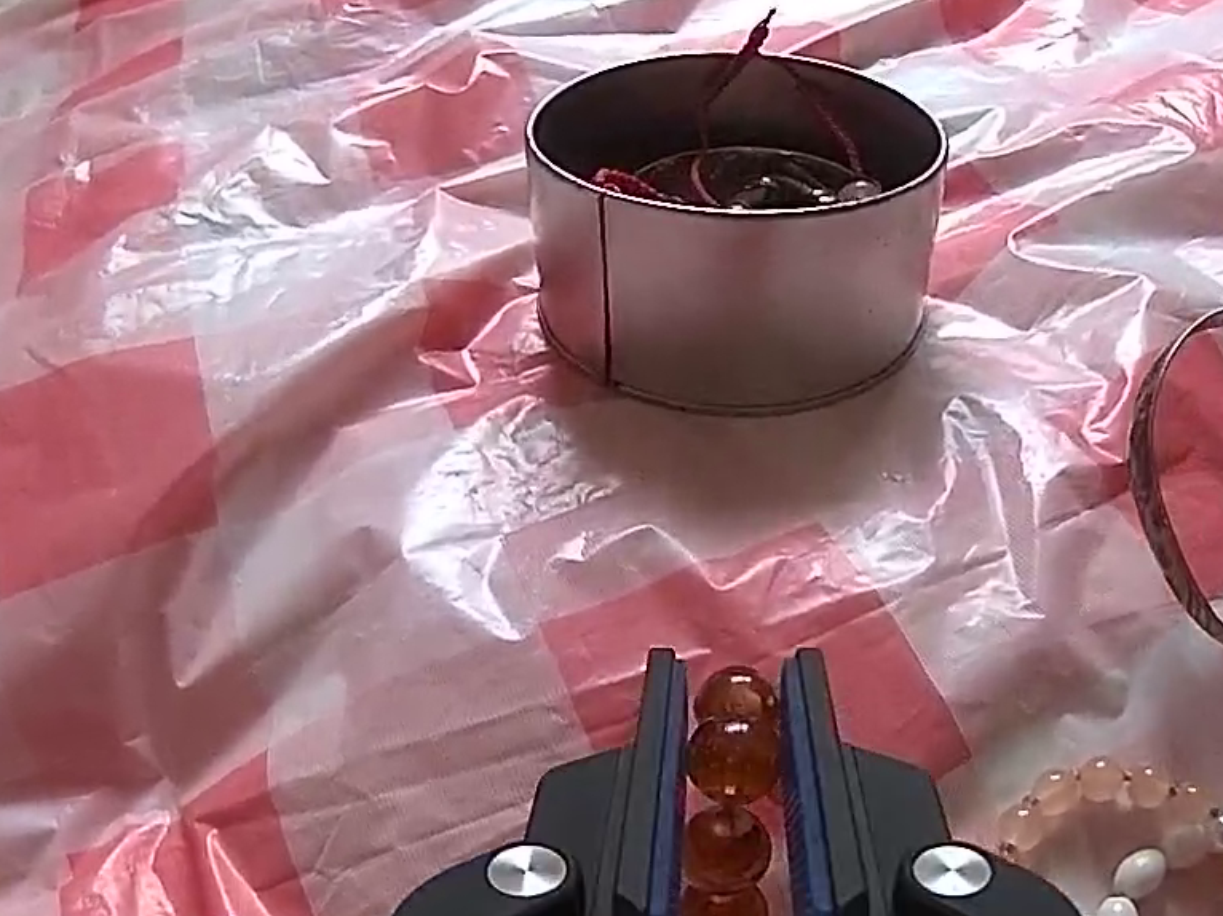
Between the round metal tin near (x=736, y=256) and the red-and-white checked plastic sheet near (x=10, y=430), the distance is 7 inches.
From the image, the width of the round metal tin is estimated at 4 inches.
